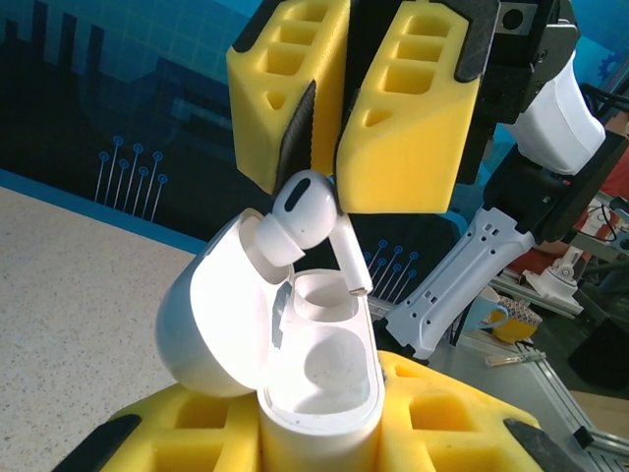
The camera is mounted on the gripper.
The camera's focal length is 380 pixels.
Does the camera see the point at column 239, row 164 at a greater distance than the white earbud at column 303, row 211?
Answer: Yes
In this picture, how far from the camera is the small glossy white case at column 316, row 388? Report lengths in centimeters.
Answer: 6.8 cm.
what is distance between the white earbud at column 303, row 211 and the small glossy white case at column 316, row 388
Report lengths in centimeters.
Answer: About 3.4 cm.
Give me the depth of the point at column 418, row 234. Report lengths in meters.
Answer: 0.770 m.
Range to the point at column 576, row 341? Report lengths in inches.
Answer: Its depth is about 121.7 in.
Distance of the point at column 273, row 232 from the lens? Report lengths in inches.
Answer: About 3.2 in from the camera.
